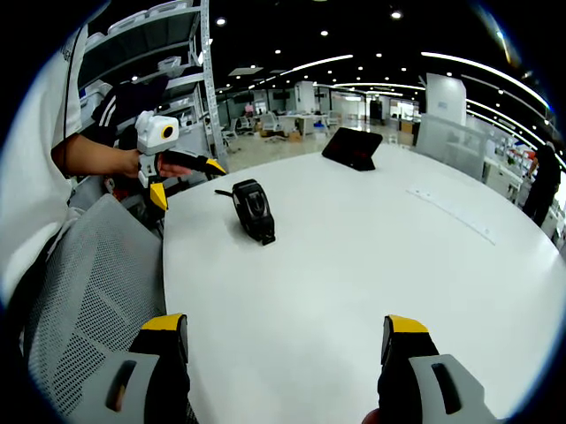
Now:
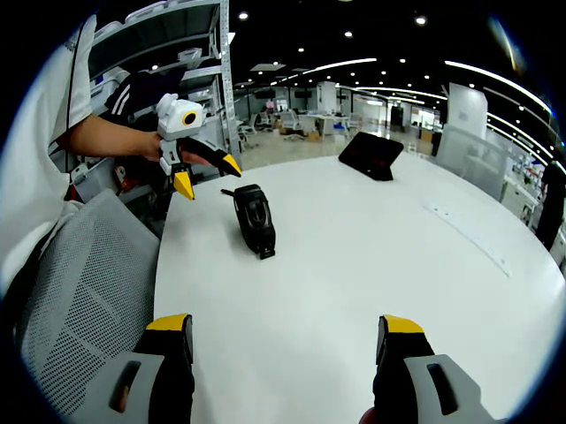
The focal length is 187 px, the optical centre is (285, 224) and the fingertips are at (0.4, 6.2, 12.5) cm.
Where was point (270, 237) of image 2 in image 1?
[269, 224]
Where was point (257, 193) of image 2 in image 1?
[255, 186]
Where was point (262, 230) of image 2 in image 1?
[261, 219]
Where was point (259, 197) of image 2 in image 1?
[257, 189]
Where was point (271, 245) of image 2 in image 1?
[271, 231]
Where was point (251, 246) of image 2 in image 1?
[252, 234]
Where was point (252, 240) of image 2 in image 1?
[253, 229]
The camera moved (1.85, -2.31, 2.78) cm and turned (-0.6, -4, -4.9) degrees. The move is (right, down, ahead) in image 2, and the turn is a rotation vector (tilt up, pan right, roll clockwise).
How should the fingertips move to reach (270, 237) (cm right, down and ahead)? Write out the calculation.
Match in image 1: (269, 224)
Lens distortion: small
Corrected for the turn = (269, 224) rotated by (0.6, 4, 4.9) degrees = (282, 221)
Parallax in y = 221 − 237 = -16 px
Pixels from centre = 221 − 224 = -3 px
Depth = (focal length × move down − pixels from centre × move ahead) / parallax = (187 × (-2.31) − (-3) × 2.78) / (-16) = (-431.97 − (-8.34)) / (-16) = -423.63 / (-16) = 26.5 cm
Right of the camera = (x − centre x) × depth / focal length = (270 − 285) × 26.5 / 187 = -2.1 cm
Down from the camera = (y − centre y) × depth / focal length = (237 − 224) × 26.5 / 187 = 1.8 cm
From the fingertips = (right, down, depth) − fingertips = (-2.1, 1.8, 26.5) − (0.4, 6.2, 12.5) = (-2.5, -4.4, 14.0) cm
Would closing now pinch that exact spot? no
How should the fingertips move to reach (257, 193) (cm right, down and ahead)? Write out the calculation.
Match in image 1: (255, 186)
Lens distortion: too large to triangulate
Depth by eye ≈ 27.9 cm
Right of the camera ≈ -4.3 cm
Down from the camera ≈ -4.8 cm
From the fingertips = (right, down, depth) − fingertips = (-4.3, -4.8, 27.9) − (0.4, 6.2, 12.5) = (-4.7, -11.0, 15.4) cm
Would closing now pinch that exact spot? no
